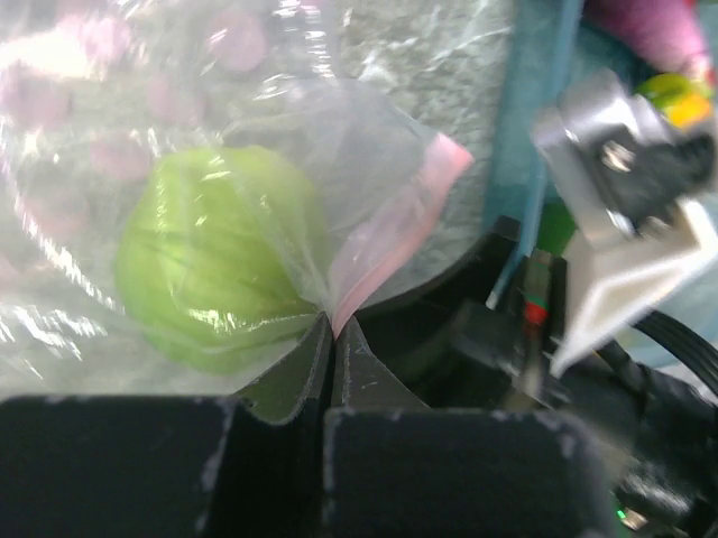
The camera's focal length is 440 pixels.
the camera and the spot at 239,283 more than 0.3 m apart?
No

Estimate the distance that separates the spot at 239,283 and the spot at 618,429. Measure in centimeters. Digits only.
17.9

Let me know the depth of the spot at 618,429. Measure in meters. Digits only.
0.134

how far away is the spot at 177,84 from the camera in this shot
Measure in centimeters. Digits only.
21.3

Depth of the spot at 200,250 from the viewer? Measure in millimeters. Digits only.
222

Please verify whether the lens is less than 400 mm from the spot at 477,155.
Yes

